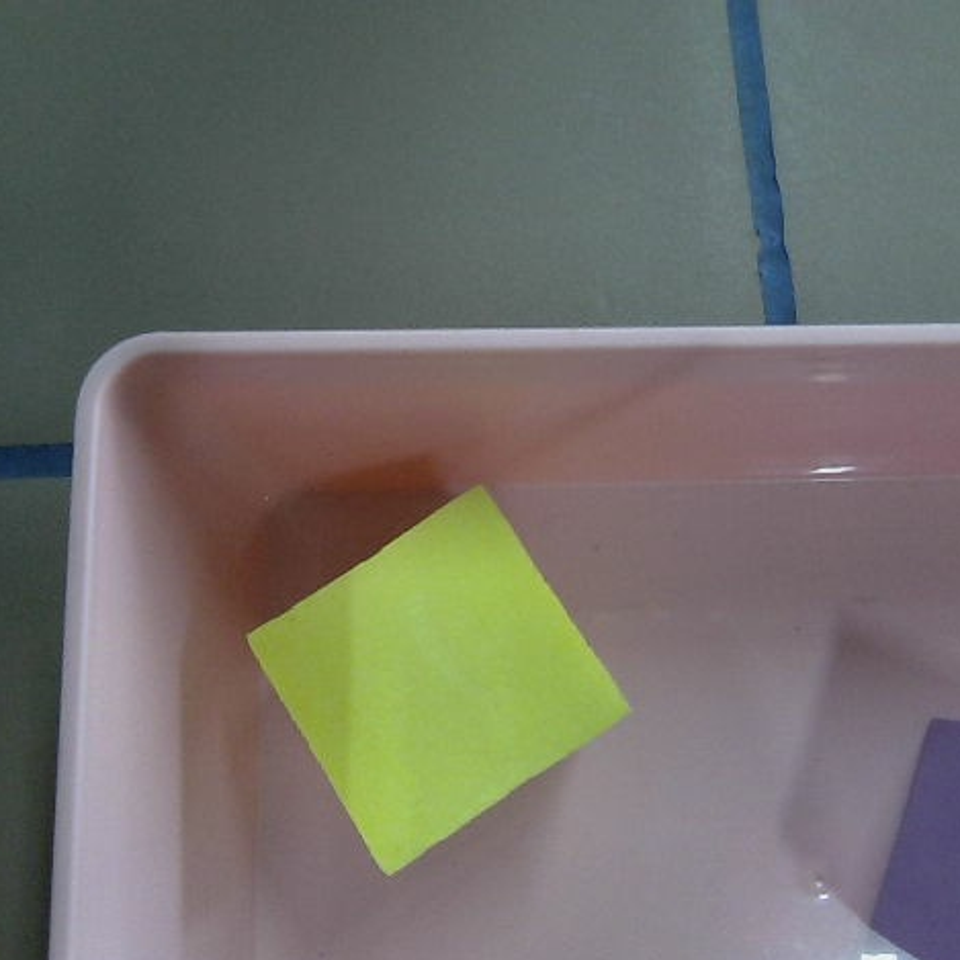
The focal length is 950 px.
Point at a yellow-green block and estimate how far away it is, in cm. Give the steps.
Pixel: (439, 676)
Opposite edges: (316, 756), (555, 597)
Size in the image = sqrt((555 - 316)**2 + (756 - 597)**2) = 287 px
Actual size ~ 6.3 cm
Distance = focal length * actual size / size in the image = 950 * 6.3 / 287 = 20.9 cm
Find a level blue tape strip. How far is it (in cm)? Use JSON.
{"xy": [784, 308], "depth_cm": 29.3}
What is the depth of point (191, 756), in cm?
21.9
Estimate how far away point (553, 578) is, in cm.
27.4
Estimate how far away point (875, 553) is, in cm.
27.7
